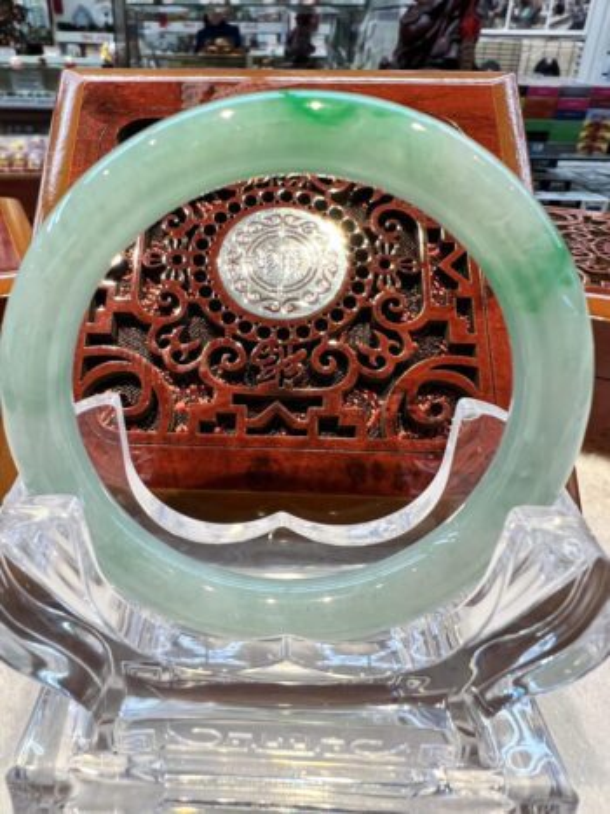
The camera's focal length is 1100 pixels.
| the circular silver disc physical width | 1 inch |
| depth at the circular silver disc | 8 inches |
